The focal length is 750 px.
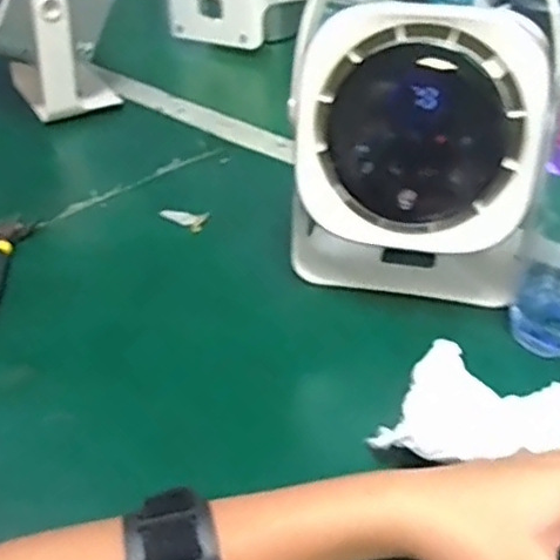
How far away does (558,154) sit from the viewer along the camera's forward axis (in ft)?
1.290

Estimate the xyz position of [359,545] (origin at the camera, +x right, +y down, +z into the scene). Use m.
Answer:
(0.031, 0.105, 0.299)

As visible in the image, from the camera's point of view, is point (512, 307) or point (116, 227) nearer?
point (512, 307)

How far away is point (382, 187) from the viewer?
0.453m

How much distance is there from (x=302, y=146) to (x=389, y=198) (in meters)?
0.063

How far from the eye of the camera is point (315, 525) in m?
0.296

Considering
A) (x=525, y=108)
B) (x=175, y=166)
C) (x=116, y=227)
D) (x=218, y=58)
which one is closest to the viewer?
(x=525, y=108)

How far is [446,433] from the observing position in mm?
379

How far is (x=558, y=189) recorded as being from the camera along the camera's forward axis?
418 millimetres

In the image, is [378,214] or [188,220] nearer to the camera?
[378,214]

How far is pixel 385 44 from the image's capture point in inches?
16.90

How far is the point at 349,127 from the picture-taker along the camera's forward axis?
0.446 meters

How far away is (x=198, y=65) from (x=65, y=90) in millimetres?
279

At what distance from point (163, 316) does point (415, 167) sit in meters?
0.210

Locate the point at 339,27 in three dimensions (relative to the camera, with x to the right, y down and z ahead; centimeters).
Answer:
(3.4, -14.5, 42.9)

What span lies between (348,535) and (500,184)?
0.779 ft

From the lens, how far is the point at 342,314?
53.0cm

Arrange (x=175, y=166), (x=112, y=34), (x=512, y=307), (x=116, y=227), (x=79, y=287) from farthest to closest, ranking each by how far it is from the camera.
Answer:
(x=112, y=34) > (x=175, y=166) > (x=116, y=227) > (x=79, y=287) > (x=512, y=307)

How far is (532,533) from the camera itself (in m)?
0.296

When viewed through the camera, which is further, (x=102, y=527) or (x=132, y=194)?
(x=132, y=194)

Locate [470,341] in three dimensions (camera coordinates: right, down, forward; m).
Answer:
(0.122, 0.039, 0.485)

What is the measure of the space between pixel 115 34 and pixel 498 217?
51.43 inches

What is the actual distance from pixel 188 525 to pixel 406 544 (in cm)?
8.6
